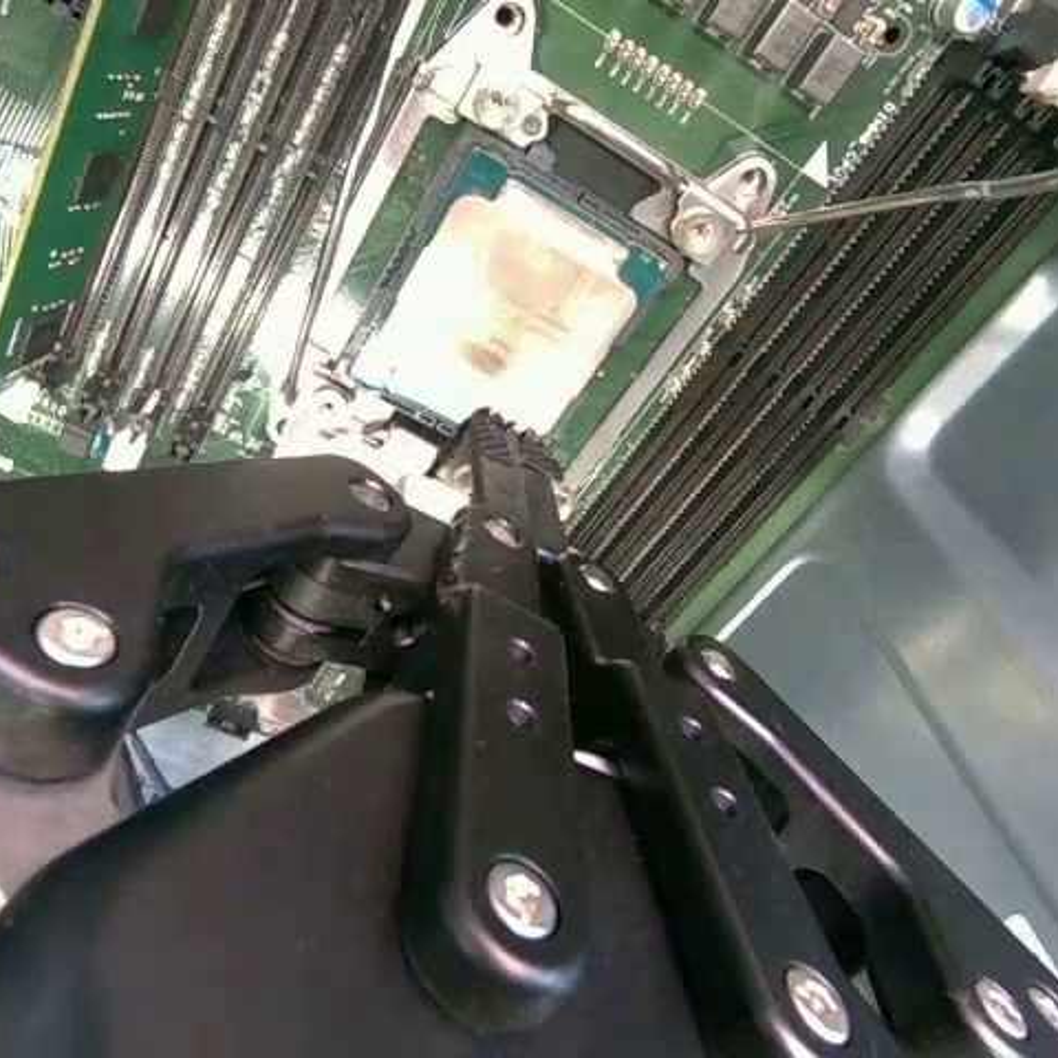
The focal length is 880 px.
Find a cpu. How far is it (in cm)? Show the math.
Location: (503, 309)
Endpoints: (443, 423), (574, 203)
Span in pixels = √((574 − 443)² + (423 − 203)²) = 256 px
Real span ≈ 5.2 cm
Distance = focal length × real span / span in pixels = 880 × 5.2 / 256 = 17.9 cm
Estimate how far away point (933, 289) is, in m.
0.180
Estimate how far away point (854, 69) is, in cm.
15.3
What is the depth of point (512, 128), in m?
0.161
